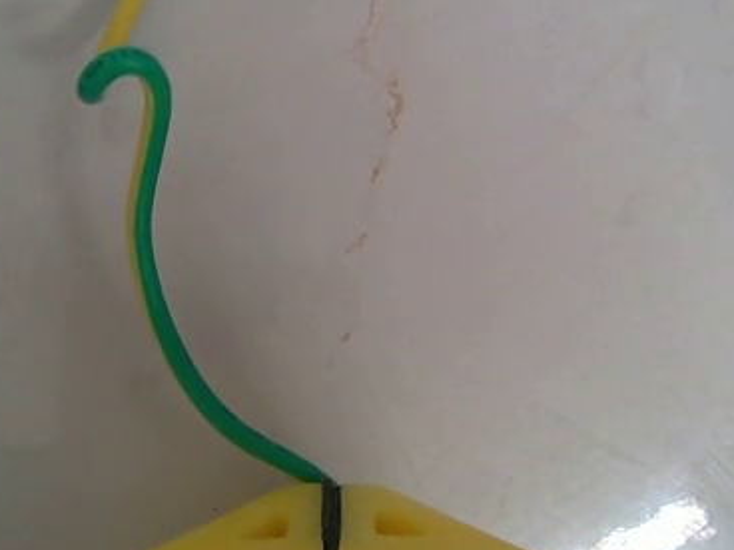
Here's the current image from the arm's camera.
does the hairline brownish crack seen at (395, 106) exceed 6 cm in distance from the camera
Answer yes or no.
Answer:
yes
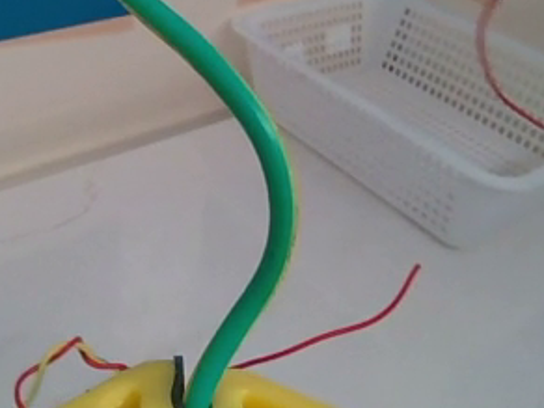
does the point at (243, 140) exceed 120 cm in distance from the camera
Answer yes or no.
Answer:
no
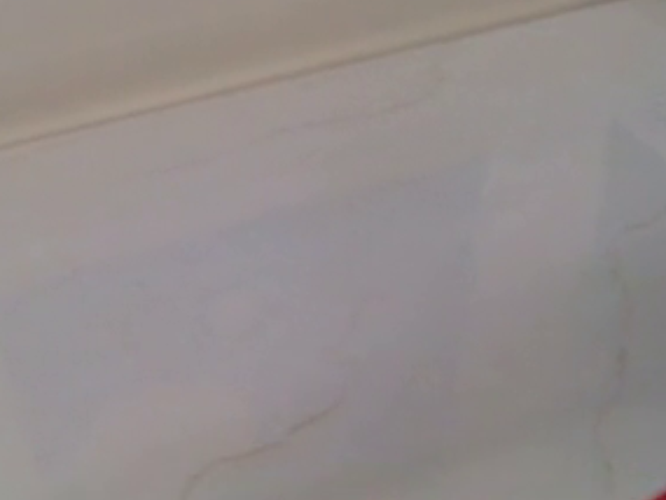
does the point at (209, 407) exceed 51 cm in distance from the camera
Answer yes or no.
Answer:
no
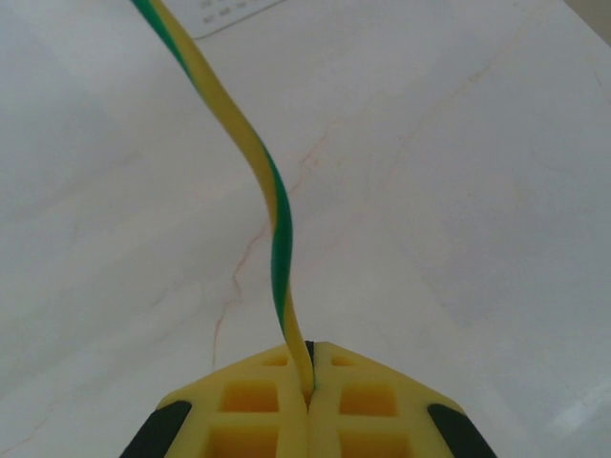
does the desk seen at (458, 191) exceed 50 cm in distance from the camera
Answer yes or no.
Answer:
no
